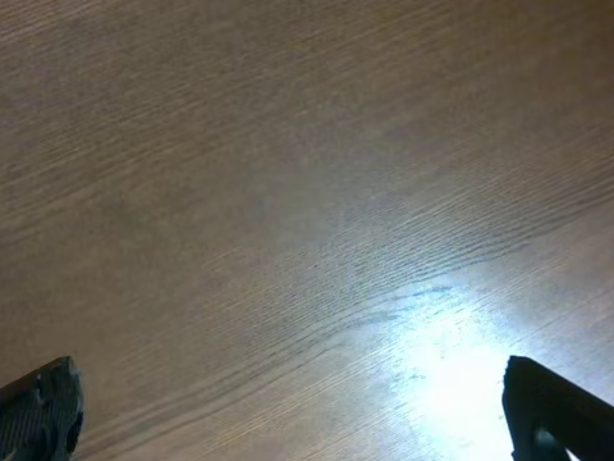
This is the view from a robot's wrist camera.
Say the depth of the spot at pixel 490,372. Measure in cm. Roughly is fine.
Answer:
36 cm.
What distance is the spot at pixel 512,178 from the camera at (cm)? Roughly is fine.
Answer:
33 cm.
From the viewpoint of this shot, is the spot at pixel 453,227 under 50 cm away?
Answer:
Yes.
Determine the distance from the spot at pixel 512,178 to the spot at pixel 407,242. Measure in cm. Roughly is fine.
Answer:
10 cm.
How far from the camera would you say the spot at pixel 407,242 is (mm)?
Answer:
317 mm.
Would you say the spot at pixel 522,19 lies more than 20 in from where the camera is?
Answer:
No.
